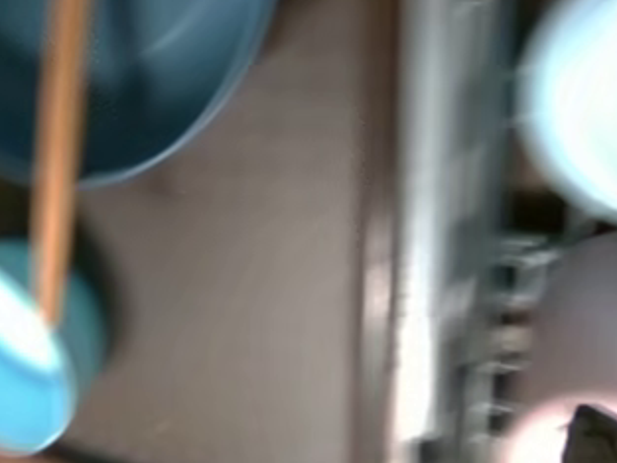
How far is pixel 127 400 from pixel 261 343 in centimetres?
10.6

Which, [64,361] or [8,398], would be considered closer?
[64,361]

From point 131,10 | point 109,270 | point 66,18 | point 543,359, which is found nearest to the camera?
point 543,359

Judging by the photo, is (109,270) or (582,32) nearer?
(582,32)

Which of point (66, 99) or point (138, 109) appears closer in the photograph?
point (66, 99)

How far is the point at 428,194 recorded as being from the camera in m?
0.15

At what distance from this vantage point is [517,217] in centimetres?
24.2

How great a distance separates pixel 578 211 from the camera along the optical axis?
0.758 ft

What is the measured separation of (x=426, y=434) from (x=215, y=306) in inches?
6.10

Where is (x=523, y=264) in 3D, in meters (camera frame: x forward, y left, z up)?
(0.238, -0.076, -0.012)

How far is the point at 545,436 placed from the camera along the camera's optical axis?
0.547ft

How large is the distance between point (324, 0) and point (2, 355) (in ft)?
0.95

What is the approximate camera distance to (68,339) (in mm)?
310

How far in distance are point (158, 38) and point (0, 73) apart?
83mm

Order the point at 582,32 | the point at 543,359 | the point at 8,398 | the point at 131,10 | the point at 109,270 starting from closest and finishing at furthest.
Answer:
the point at 582,32 < the point at 543,359 < the point at 131,10 < the point at 109,270 < the point at 8,398

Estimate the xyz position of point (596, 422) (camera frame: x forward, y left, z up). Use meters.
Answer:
(0.094, -0.040, -0.027)

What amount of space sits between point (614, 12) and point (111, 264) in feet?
0.87

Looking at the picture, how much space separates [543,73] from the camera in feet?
0.44

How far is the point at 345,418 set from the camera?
1.024 feet

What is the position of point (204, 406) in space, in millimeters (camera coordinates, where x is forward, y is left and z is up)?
(343, 57, -95)

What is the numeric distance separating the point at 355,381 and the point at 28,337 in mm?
203

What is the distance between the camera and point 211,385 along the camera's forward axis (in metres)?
0.34

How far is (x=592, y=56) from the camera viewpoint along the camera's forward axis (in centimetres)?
12.9
